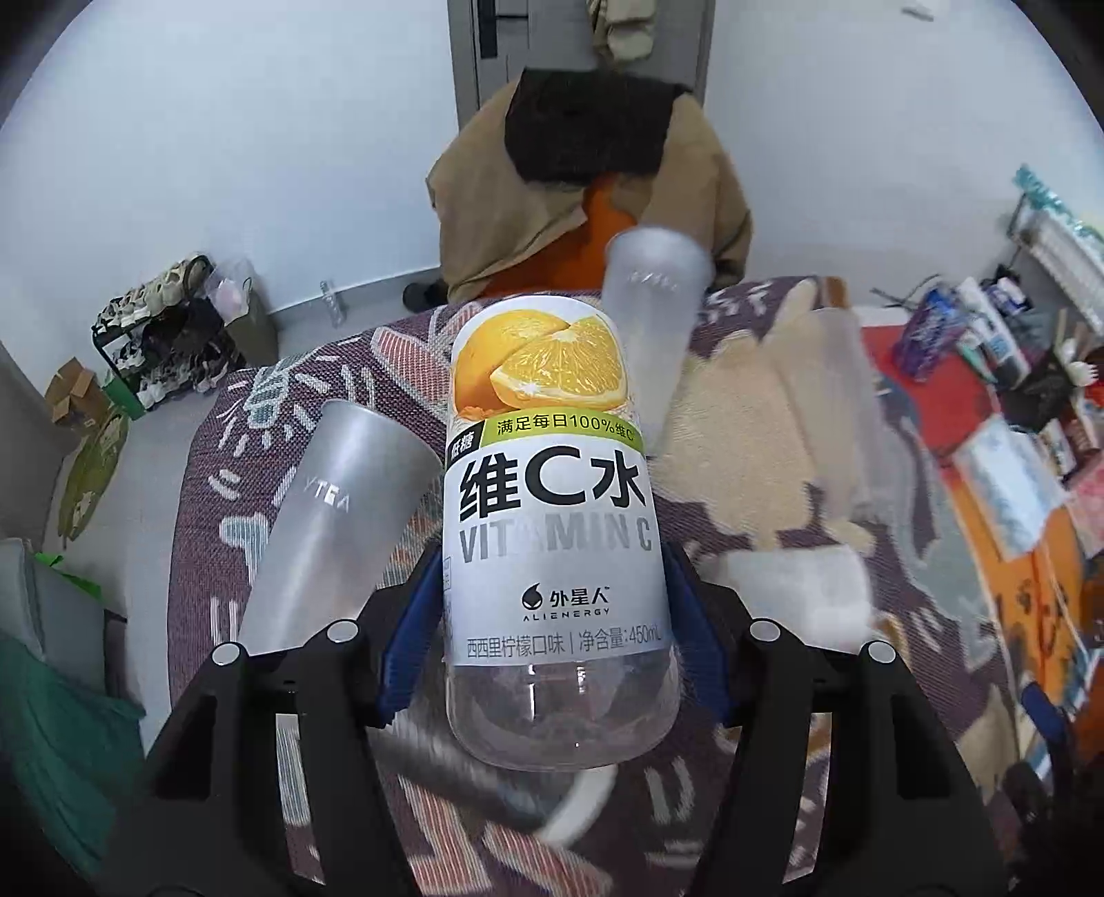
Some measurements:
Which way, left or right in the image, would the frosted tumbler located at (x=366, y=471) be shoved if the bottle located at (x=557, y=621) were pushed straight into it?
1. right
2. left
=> 2.
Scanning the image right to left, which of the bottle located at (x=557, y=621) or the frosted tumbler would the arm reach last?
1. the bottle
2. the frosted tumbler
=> 2.
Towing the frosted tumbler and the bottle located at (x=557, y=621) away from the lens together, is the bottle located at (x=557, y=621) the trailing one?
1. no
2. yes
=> 2.
